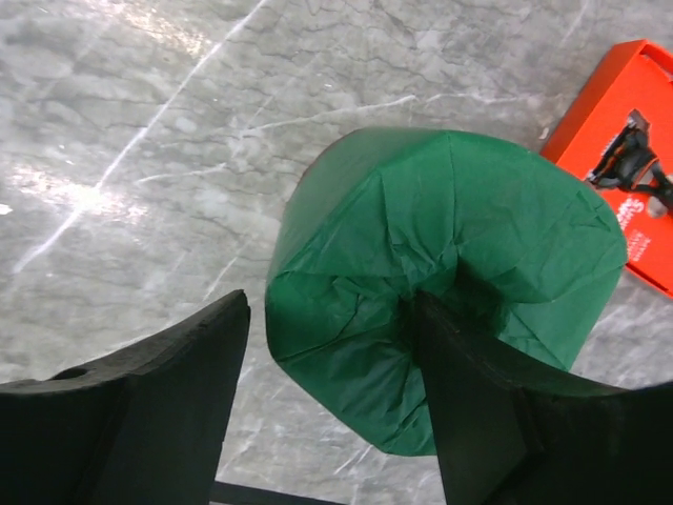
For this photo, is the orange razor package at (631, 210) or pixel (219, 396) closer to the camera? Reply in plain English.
Comparing how far the orange razor package at (631, 210) and pixel (219, 396) are from the camera, the nearer is pixel (219, 396).
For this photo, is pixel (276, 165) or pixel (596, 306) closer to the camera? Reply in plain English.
Comparing how far pixel (276, 165) and pixel (596, 306) are from the camera, the nearer is pixel (596, 306).
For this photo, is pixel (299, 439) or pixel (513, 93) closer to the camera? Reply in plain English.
Comparing how far pixel (299, 439) and pixel (513, 93) are from the camera, the nearer is pixel (513, 93).
